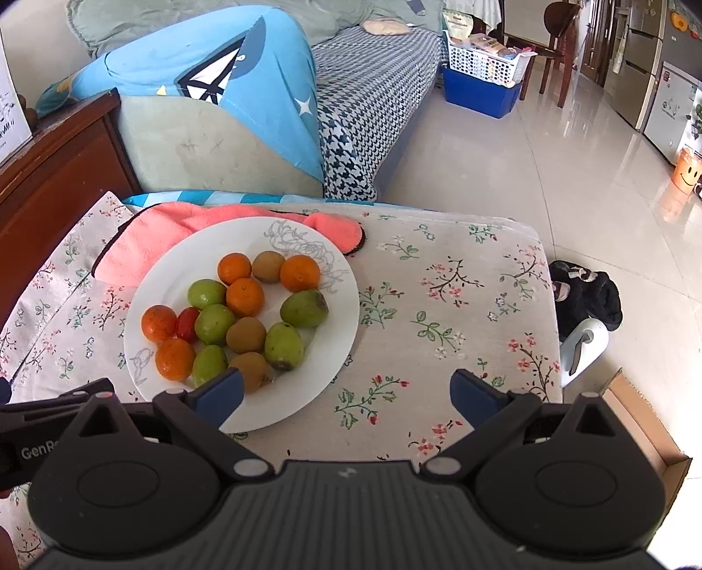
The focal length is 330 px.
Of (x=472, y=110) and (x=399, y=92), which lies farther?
(x=472, y=110)

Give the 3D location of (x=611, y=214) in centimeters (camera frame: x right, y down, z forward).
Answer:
(97.2, -29.7, 87.9)

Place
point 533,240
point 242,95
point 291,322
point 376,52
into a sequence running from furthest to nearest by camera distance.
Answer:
point 376,52
point 533,240
point 242,95
point 291,322

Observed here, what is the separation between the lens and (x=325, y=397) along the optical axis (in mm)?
219

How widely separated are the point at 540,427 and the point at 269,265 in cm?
22.6

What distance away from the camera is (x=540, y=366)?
0.22 metres

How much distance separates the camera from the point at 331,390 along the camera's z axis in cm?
22.3

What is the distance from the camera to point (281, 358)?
0.21 m

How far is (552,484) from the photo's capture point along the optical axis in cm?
4.4

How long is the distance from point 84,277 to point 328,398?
0.34m

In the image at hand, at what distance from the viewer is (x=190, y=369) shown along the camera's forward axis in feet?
0.69

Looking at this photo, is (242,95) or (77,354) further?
(242,95)

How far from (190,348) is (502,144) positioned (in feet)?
4.50

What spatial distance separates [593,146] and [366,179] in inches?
63.73

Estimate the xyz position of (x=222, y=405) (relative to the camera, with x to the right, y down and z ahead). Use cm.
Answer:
(-4.3, 3.8, 10.3)

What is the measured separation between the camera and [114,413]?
0.07 m

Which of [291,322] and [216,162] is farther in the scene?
[216,162]

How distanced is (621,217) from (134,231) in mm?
1405

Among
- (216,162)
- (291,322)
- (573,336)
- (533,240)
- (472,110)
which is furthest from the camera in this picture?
(472,110)

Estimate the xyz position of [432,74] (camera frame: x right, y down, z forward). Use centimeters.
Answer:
(37.3, -96.0, 114.9)

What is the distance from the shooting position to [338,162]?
443mm

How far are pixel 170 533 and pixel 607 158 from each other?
6.372 ft

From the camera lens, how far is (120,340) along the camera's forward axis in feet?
0.83
